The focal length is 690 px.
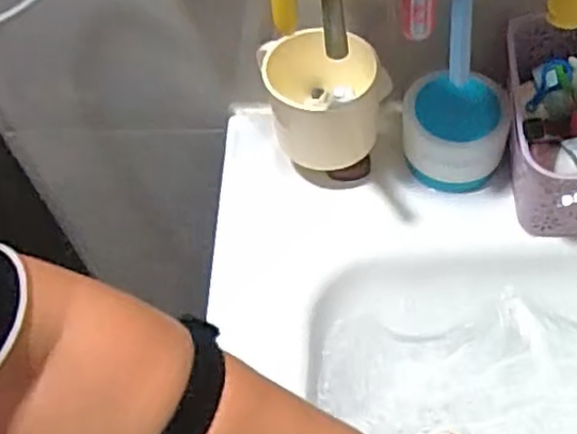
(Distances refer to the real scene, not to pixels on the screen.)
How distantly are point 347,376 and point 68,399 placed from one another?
0.251 m

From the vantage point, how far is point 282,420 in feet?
1.245

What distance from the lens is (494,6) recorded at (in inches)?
20.24

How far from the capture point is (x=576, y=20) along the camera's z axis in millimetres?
390

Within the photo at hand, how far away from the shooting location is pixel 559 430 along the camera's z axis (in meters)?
0.542

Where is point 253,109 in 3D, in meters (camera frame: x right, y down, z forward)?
(-0.027, -0.098, 0.647)

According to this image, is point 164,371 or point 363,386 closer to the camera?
point 164,371

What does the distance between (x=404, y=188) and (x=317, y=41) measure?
14.0 centimetres

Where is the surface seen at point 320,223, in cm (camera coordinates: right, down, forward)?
(2.9, 0.5, 58.8)

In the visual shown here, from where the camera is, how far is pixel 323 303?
56.4cm

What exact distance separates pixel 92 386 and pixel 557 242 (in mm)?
381

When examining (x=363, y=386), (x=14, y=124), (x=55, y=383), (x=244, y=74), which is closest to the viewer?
(x=55, y=383)

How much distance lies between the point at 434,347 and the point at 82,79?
1.221ft

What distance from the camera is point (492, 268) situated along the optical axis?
0.569 m

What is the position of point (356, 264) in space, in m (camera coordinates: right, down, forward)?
(0.058, 0.039, 0.569)

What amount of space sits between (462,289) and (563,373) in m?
0.114

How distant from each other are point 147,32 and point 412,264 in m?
0.276

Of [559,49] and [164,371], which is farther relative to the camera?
[559,49]

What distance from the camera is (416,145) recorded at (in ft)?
1.800

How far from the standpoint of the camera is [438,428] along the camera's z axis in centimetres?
51.8

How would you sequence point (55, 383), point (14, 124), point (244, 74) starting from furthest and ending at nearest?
1. point (14, 124)
2. point (244, 74)
3. point (55, 383)

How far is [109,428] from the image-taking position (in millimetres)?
333

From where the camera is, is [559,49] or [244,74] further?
[244,74]
